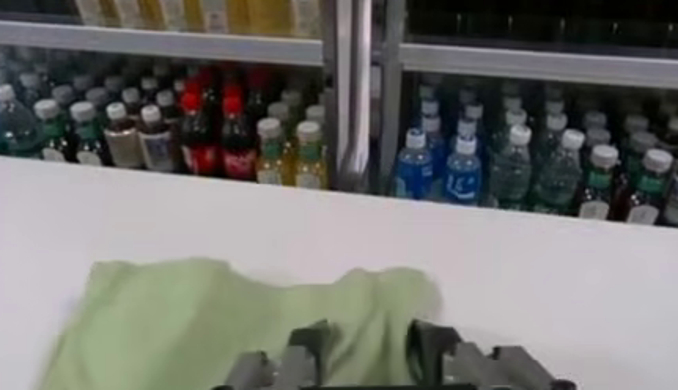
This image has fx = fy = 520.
- Pick the farther one: the point at (452,114) or the fabric at (170,342).
- the point at (452,114)
- Pick the farther one: the point at (159,353) or the point at (510,228).
- the point at (510,228)
- Pick the farther one: the point at (254,230) or the point at (176,310).
- the point at (254,230)
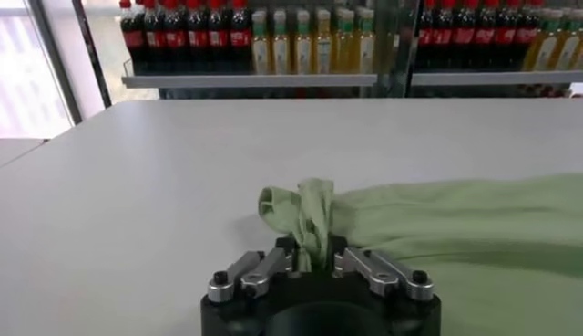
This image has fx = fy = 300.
- Pick the farther one: the point at (251,184) or the point at (405,27).
- the point at (405,27)
- Pick the farther one: the point at (330,177) or the point at (14,63).
- the point at (14,63)
- Pick the farther one: the point at (307,145) or the point at (320,91).
- the point at (320,91)
